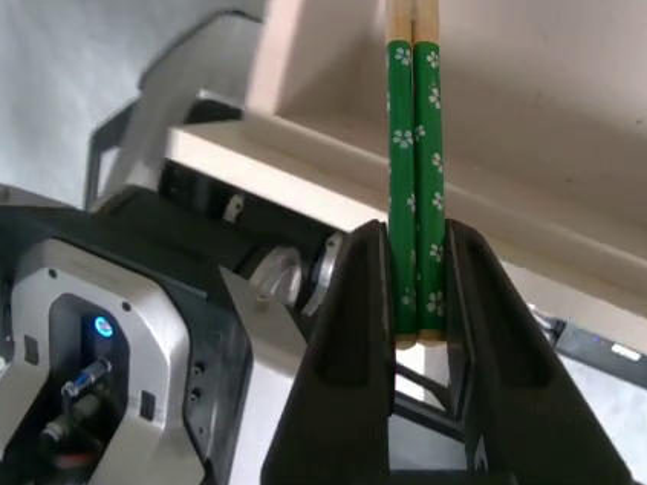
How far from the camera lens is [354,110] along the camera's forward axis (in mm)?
396

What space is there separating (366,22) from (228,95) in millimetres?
279

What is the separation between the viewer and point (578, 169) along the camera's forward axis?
0.361m

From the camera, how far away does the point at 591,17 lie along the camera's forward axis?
1.098ft

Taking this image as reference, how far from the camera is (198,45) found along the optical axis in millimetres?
639

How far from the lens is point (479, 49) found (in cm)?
36.5

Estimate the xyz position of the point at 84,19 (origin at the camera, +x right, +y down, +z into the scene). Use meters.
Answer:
(-0.416, -0.393, 0.929)

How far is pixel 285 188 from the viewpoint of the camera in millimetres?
261

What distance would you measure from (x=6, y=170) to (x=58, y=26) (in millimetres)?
356

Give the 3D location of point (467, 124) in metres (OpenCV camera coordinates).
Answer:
(0.112, -0.091, 0.379)

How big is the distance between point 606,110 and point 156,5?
762 millimetres

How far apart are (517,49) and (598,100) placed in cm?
7.0

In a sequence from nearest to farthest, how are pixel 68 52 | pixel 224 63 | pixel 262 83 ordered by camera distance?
pixel 262 83
pixel 224 63
pixel 68 52

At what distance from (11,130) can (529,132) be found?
1.088m

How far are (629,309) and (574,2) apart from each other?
0.768 feet

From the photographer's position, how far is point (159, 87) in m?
0.638

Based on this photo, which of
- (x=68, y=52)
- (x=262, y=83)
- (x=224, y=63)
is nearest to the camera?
(x=262, y=83)

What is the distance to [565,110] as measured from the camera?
1.167 ft

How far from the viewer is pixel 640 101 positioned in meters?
0.337

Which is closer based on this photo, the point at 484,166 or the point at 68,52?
the point at 484,166

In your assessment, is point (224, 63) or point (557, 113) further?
point (224, 63)

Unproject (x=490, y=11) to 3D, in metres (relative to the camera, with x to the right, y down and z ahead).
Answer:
(0.122, -0.169, 0.356)

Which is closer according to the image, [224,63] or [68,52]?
[224,63]
